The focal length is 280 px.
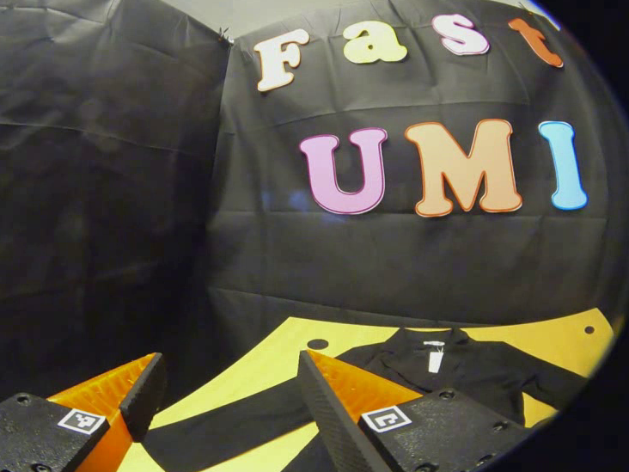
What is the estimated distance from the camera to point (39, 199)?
327 millimetres

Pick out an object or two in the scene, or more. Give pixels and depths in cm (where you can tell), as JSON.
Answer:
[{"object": "black long-sleeved garment", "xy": [457, 373]}, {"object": "yellow wooden table", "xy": [259, 368], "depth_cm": 49.5}]

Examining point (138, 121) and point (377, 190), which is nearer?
point (138, 121)

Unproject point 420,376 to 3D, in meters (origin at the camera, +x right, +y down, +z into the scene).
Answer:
(0.242, 0.315, 0.460)

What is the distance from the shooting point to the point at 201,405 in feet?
1.159

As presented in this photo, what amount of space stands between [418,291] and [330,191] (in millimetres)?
468

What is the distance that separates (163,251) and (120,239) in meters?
0.181

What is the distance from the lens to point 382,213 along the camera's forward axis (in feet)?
2.765

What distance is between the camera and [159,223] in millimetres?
715

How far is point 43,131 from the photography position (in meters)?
0.305

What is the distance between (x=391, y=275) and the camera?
2.761 feet

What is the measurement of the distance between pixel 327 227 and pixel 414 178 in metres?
0.341

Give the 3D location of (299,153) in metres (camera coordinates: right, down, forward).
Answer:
(-0.043, -0.333, 0.938)

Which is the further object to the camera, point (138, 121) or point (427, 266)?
point (427, 266)

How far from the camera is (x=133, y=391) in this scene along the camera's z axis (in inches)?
3.09

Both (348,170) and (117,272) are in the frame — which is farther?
(348,170)

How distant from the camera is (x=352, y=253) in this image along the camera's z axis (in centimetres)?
88.8

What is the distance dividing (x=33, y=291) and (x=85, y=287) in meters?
0.145
